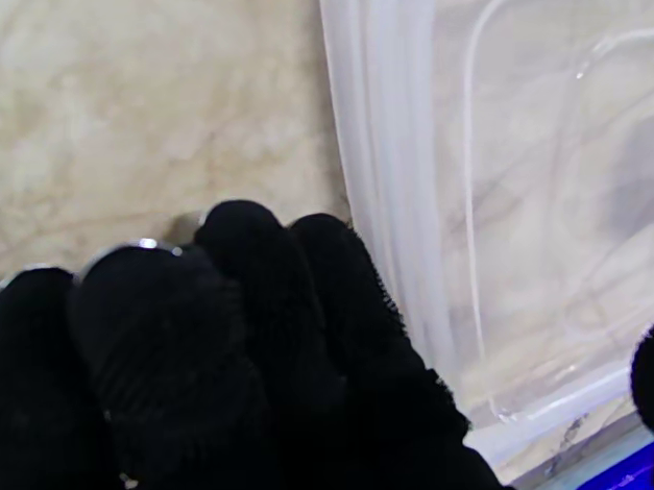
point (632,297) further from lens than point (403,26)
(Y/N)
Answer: Y.
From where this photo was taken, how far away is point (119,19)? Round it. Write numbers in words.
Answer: Nine centimetres.
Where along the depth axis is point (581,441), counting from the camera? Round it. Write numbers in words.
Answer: Twenty-one centimetres.
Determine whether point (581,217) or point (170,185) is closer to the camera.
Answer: Point (170,185).
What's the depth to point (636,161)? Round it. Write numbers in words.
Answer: Fifteen centimetres.
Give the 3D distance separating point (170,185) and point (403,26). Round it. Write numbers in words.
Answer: Five centimetres.
